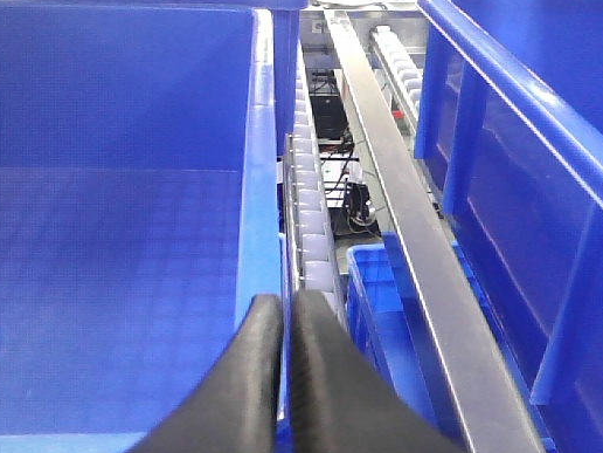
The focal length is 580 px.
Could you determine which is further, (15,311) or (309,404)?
(15,311)

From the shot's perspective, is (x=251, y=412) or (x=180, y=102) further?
(x=180, y=102)

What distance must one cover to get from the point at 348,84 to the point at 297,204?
250 mm

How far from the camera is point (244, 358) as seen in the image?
90mm

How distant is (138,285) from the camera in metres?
0.422

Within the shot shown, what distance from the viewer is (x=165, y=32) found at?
1.565 feet

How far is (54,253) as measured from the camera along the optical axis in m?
0.450

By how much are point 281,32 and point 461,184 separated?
0.209 meters

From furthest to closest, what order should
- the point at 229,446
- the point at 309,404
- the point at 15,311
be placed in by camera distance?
the point at 15,311, the point at 309,404, the point at 229,446

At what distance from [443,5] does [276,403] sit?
1.483 feet

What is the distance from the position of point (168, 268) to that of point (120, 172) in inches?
6.00

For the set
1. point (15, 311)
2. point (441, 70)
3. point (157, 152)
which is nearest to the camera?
point (15, 311)

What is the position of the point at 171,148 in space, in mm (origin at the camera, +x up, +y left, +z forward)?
(74, 123, 539)

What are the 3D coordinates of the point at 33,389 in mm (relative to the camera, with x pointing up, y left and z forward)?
(-95, 157, 344)

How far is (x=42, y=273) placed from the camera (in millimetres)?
430

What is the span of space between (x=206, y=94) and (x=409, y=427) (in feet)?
1.537

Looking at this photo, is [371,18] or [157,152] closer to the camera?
[157,152]

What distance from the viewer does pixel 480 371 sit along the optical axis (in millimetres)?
326

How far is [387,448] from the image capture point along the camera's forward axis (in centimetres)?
6.9

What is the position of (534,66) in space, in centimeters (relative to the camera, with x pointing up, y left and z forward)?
(15.3, -22.2, 55.0)

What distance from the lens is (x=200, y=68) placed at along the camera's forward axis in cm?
49.6

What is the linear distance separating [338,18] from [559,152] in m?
0.793

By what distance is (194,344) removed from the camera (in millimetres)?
378
